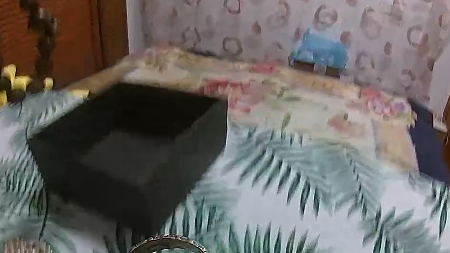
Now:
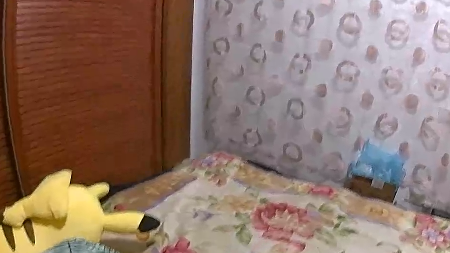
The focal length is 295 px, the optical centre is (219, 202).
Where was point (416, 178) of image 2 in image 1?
[359, 65]
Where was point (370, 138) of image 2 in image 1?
[310, 28]
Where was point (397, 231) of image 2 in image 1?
[343, 100]
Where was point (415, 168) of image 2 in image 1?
[358, 56]
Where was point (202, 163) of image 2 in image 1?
[142, 56]
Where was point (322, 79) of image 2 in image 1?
out of view
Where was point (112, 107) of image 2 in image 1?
[50, 12]
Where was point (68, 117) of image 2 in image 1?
[8, 25]
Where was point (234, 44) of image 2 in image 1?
out of view
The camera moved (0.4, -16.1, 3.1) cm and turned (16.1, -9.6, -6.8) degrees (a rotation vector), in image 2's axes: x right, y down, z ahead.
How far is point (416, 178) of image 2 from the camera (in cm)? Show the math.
Same point in image 1: (359, 65)
Lens distortion: too large to triangulate
Depth ≈ 160.7 cm
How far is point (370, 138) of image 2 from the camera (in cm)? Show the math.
Same point in image 1: (310, 28)
Lens distortion: too large to triangulate
Depth ≈ 172.6 cm
